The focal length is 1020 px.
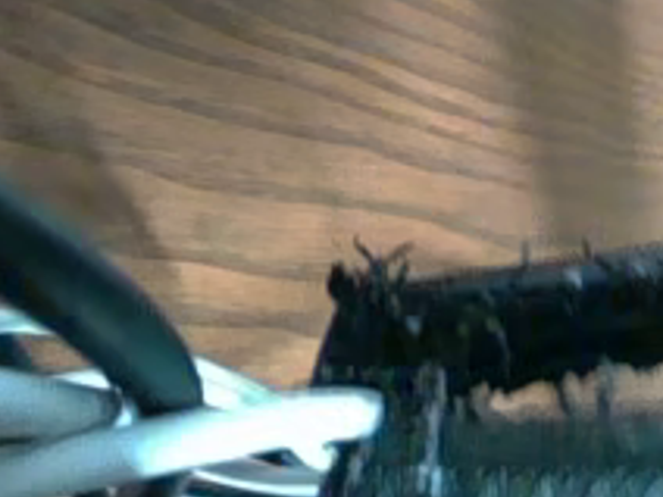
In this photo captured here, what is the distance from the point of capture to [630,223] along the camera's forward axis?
0.413 meters

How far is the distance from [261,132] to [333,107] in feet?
0.084

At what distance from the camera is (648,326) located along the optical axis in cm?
9.1

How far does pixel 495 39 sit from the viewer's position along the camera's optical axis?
28.0 centimetres

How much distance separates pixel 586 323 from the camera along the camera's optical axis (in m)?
0.091

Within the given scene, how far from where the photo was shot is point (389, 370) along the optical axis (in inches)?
3.62

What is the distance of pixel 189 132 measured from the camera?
16.9 cm

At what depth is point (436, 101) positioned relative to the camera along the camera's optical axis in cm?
25.1

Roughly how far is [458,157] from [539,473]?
19.4cm

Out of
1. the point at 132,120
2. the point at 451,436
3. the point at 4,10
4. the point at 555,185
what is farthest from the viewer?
the point at 555,185

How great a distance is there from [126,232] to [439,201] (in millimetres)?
118

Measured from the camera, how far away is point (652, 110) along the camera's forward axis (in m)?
0.421

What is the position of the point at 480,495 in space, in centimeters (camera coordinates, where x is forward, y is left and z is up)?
(7.8, -1.1, -1.9)

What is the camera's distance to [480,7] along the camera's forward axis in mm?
267

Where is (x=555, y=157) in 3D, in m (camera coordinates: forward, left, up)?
(0.330, -0.065, 0.027)

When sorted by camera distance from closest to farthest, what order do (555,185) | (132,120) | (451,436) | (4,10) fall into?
(451,436) → (4,10) → (132,120) → (555,185)

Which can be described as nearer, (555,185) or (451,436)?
(451,436)

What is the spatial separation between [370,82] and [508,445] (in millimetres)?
151

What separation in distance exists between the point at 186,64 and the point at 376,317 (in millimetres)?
85

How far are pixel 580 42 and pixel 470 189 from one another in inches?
3.50

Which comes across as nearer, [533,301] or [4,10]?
[533,301]

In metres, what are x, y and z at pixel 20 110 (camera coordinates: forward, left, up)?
(0.135, 0.042, 0.019)
